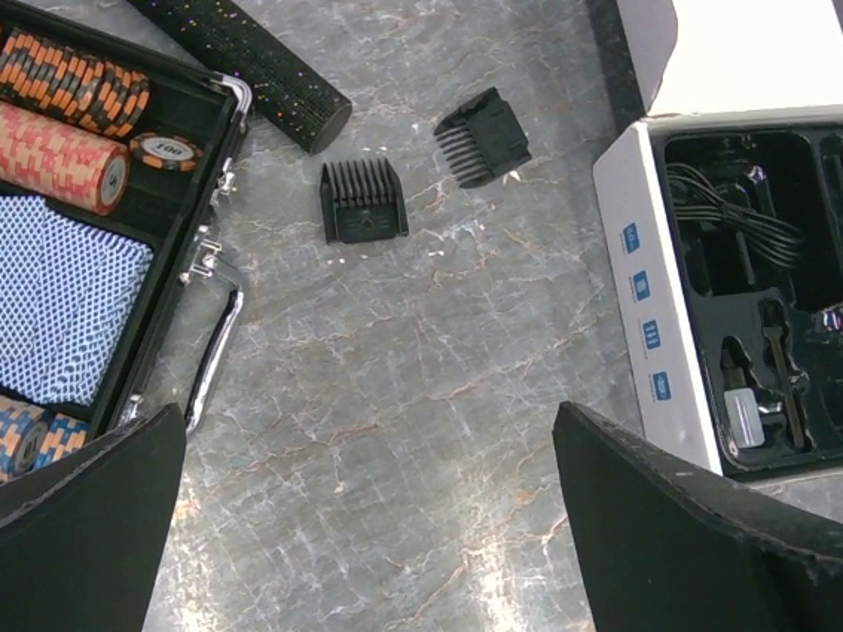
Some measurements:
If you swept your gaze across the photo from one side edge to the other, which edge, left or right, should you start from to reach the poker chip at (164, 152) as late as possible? Right
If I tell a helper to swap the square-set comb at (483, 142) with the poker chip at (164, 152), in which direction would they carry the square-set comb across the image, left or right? Left
